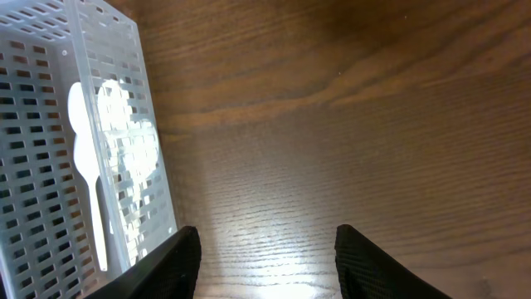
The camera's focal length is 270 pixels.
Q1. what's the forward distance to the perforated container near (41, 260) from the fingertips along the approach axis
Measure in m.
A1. About 0.114 metres.

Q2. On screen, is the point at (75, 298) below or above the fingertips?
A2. Below.

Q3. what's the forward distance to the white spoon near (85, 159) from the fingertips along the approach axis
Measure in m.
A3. About 0.185 metres.

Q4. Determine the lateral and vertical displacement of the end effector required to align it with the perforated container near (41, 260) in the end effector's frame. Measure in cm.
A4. 21.2 centimetres left / 13.2 centimetres down.

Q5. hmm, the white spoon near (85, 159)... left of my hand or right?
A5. Left.

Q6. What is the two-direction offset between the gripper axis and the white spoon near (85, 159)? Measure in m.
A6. 0.193 metres left / 0.059 metres down.

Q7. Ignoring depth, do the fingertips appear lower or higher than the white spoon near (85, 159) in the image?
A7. Lower.

